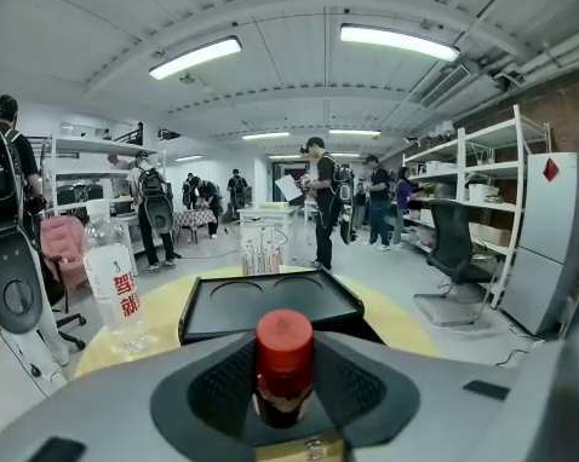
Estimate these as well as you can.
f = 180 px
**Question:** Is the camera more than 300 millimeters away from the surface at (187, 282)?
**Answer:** Yes.

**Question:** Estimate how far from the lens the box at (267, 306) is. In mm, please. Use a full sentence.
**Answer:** From the viewpoint of this photo, the box at (267, 306) is 241 millimeters away.

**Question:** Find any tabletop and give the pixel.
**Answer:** (412, 340)

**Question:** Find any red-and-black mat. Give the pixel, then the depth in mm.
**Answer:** The camera can't see the red-and-black mat from here.

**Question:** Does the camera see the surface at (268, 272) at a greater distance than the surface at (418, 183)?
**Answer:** No.

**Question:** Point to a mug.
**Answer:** I can't find the mug in this picture.

